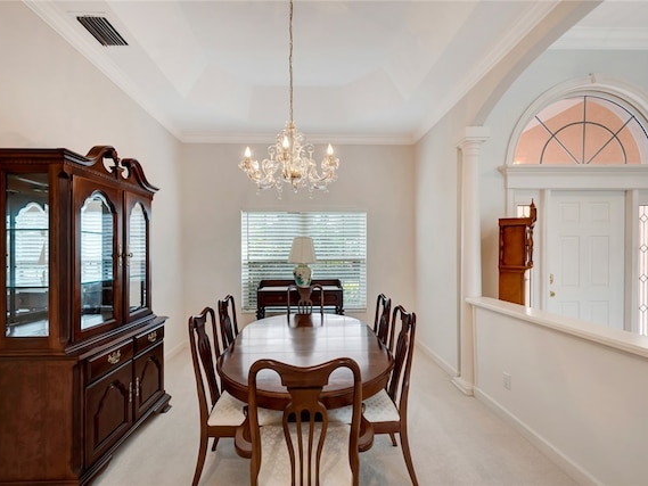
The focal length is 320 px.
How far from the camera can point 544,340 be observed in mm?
2277

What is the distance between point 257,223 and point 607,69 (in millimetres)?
4491

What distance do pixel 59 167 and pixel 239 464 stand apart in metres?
2.13

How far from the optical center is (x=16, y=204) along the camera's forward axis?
1748mm

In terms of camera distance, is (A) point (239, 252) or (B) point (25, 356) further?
(A) point (239, 252)

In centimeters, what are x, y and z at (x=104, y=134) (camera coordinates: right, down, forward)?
(-198, -97, 275)

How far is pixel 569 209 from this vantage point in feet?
11.7

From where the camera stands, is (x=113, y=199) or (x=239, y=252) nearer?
(x=113, y=199)

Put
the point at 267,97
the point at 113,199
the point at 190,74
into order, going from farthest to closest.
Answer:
the point at 267,97 > the point at 190,74 > the point at 113,199

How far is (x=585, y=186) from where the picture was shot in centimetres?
351

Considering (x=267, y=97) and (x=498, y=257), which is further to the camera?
(x=267, y=97)

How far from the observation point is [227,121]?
4.16m

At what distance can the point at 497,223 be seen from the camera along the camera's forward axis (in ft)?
11.3

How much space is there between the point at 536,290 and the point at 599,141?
1793mm

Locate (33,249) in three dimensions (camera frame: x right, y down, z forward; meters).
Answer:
(-1.69, 0.04, 1.75)

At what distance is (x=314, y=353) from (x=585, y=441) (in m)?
1.69

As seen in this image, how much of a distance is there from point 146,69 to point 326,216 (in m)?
2.86

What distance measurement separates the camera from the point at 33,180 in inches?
67.9

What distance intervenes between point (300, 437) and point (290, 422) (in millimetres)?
488

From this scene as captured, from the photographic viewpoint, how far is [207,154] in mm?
4620

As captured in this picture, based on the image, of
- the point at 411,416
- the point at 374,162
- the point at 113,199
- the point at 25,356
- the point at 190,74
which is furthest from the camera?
the point at 374,162

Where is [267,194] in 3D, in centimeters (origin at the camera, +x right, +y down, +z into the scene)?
(-87, -74, 470)

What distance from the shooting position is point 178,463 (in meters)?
2.08
